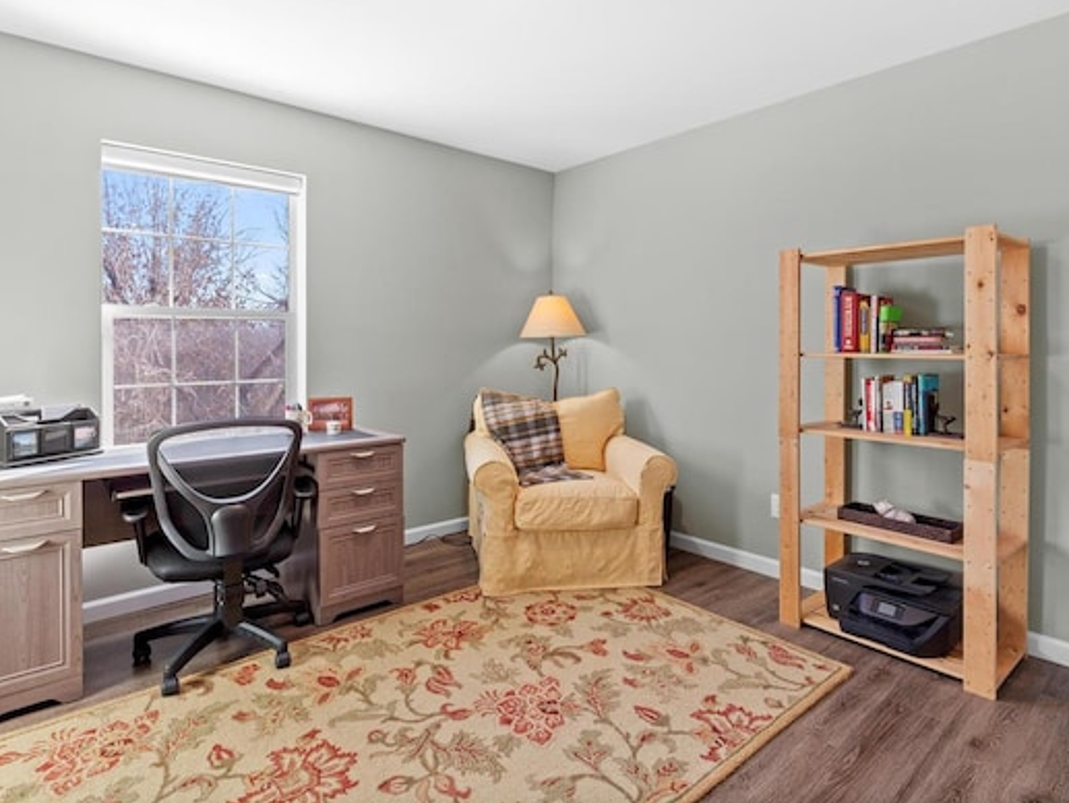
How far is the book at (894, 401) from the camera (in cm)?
249.2
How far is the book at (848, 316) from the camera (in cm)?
260.9
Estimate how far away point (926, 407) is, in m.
2.42
